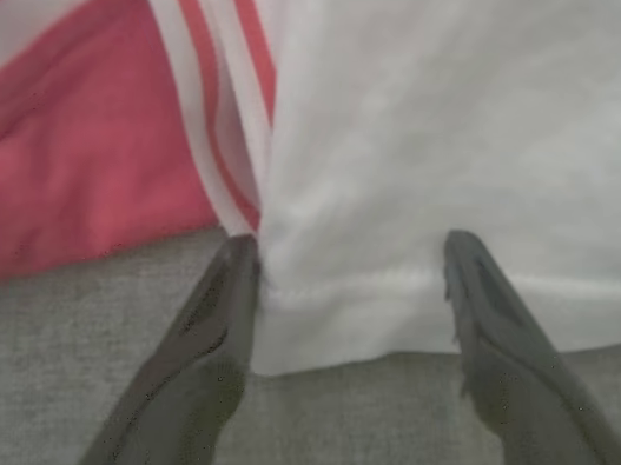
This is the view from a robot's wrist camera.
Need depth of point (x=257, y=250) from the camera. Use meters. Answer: roughly 0.101 m
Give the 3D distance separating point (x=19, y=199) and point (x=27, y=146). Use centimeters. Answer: roughly 1.0 cm
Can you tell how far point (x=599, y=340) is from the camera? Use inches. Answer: roughly 4.5 in
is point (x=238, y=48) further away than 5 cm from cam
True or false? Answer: true
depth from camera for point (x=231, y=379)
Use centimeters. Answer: roughly 8.3 cm
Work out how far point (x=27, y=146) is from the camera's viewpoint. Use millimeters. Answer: roughly 104 mm
